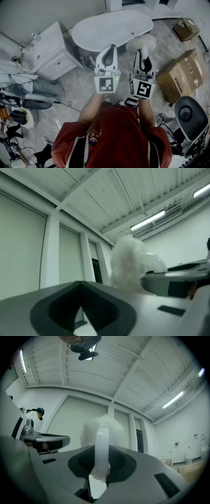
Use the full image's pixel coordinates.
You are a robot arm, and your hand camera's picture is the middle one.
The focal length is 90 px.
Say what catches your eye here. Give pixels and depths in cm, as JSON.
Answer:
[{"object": "duster", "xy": [131, 261], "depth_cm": 15.3}]

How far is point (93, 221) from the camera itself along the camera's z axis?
2.370m

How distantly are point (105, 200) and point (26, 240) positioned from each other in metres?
1.820

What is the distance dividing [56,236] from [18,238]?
60.5 cm

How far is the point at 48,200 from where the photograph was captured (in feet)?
3.866

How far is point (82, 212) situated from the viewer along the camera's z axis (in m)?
1.954

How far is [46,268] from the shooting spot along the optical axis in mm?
964

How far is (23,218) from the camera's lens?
908 millimetres

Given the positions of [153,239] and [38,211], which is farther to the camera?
[153,239]

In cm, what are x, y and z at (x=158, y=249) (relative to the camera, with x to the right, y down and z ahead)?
(215.5, -3.3, 349.0)

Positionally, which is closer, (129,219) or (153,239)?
(129,219)

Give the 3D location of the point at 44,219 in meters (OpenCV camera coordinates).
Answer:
(-1.136, -0.614, 1.320)

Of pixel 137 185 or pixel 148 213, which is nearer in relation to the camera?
pixel 137 185

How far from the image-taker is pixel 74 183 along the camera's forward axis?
1253 mm

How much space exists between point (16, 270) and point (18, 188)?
1.293 m

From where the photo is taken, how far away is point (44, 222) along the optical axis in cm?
131.3

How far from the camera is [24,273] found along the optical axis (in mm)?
787

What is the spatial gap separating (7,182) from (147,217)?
363.6cm
